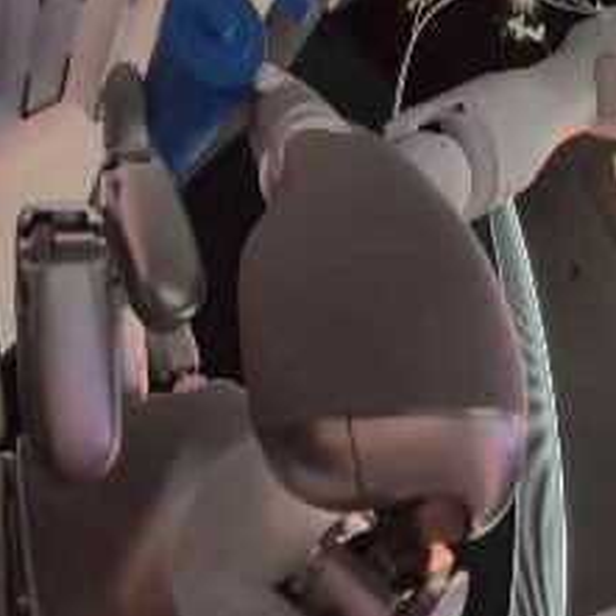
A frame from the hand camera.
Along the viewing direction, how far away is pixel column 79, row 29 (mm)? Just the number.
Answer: 86
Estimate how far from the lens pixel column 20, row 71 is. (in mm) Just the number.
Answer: 79
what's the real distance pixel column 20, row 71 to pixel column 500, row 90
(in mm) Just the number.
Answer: 421
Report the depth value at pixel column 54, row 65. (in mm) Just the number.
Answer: 88
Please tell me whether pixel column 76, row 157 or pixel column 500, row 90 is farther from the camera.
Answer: pixel column 500, row 90
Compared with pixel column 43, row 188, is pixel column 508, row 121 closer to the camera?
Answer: No.
